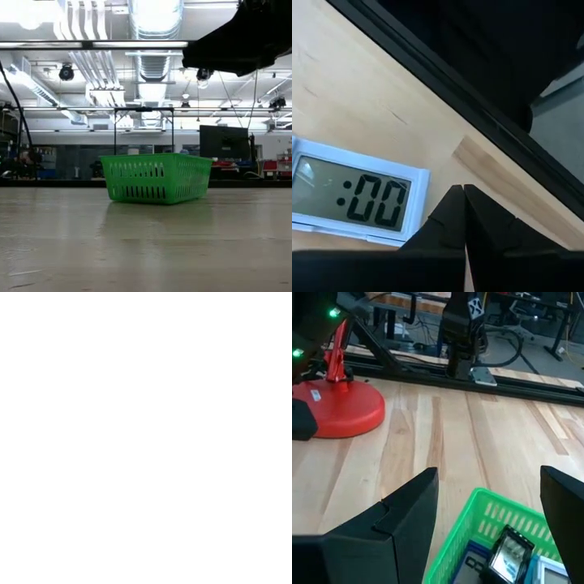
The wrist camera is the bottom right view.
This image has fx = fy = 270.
Aligning the claw with the small screen-like rectangle near 508,553 in the gripper's own frame takes 2.4 cm to the right and 13.2 cm down.
In the pointing direction, the distance still to close between the jaws and the small screen-like rectangle near 508,553 is 9.4 cm.
